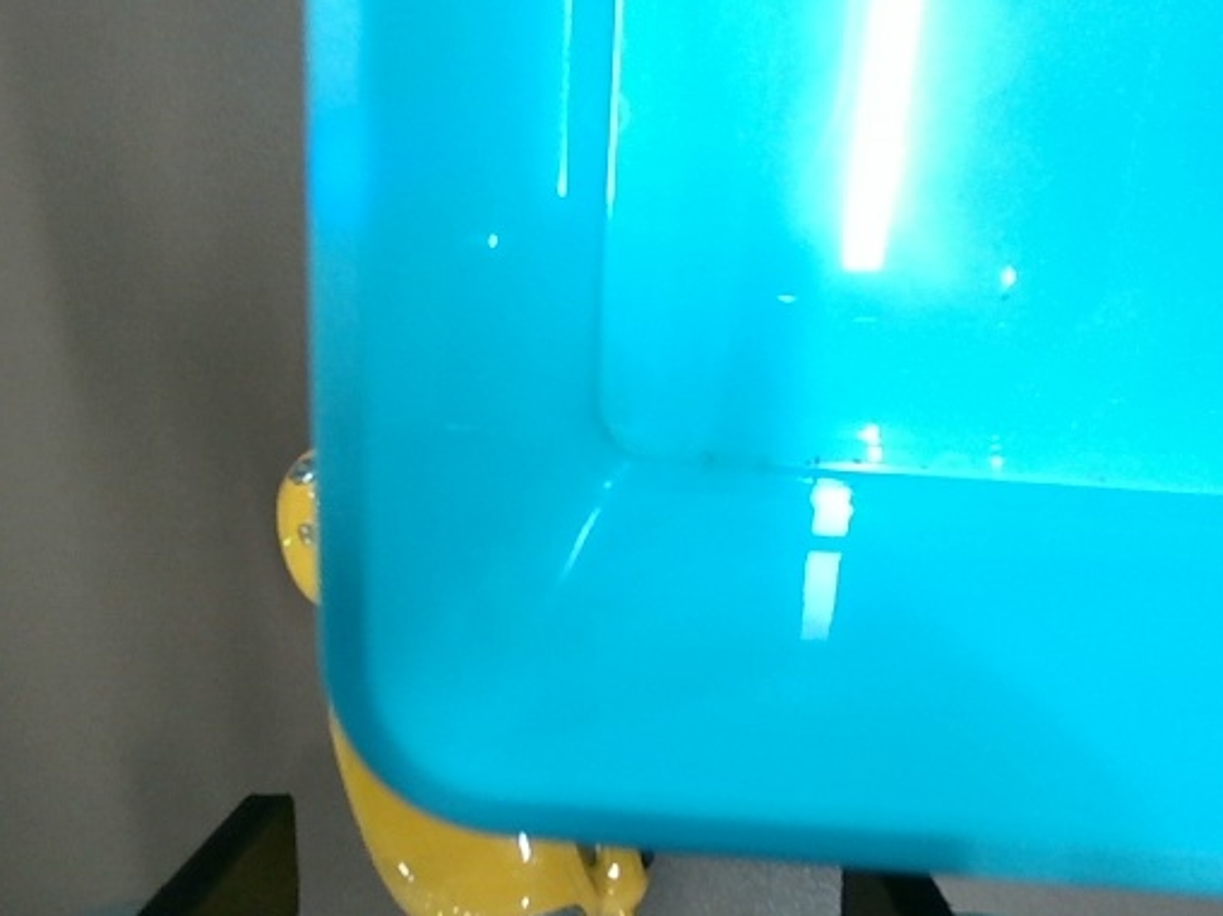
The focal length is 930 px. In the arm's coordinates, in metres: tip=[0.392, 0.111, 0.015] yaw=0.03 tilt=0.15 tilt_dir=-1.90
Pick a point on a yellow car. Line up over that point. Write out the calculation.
Yellow car: pixel (486, 890)
Where the gripper would land: (571, 855)
Error right in the image ≈ -0.014 m
Error up in the image ≈ -0.003 m
Image right, in the arm's axes = (cos(yaw), sin(yaw)) = (cos(0.03), sin(0.03)) = (1.000, 0.030)
Image up, in the arm's axes = (-sin(yaw), cos(yaw)) = (-0.030, 1.000)
Move = error right × image right + error up × image up = -0.014 × (1.000, 0.030) + (-0.003) × (-0.030, 1.000) = (-0.014, -0.003) m
Target = tip + move = (0.392, 0.111) + (-0.014, -0.003) = (0.378, 0.108) m
Distance to move = √((-0.014)² + (-0.003)²) = 0.014 m
Lined up before moving (within 0.02 m)? 0.014 < 0.02, so yes
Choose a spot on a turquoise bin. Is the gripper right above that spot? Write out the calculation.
Turquoise bin: pixel (854, 318)
Where the gripper would land: (571, 855)
Error right in the image ≈ 0.050 m
Error up in the image ≈ 0.092 m
Image right, in the arm's axes = (cos(yaw), sin(yaw)) = (cos(0.03), sin(0.03)) = (1.000, 0.030)
Image up, in the arm's axes = (-sin(yaw), cos(yaw)) = (-0.030, 1.000)
Move = error right × image right + error up × image up = 0.050 × (1.000, 0.030) + 0.092 × (-0.030, 1.000) = (0.047, 0.093) m
Target = tip + move = (0.392, 0.111) + (0.047, 0.093) = (0.439, 0.204) m
Distance to move = √(0.047² + 0.093²) = 0.104 m
Lined up (within 0.02 m)? 0.104 ≥ 0.02, so no
